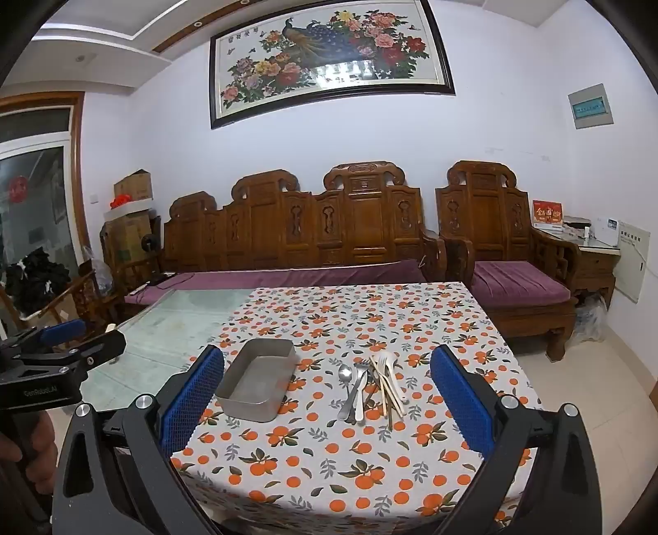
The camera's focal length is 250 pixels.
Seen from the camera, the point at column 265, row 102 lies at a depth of 4.9 ft.
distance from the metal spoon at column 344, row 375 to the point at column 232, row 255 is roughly 5.0 ft
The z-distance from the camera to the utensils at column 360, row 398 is 1.4 ft.
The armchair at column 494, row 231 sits 4.5 ft from the camera.
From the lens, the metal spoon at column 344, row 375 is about 1.7 ft away.
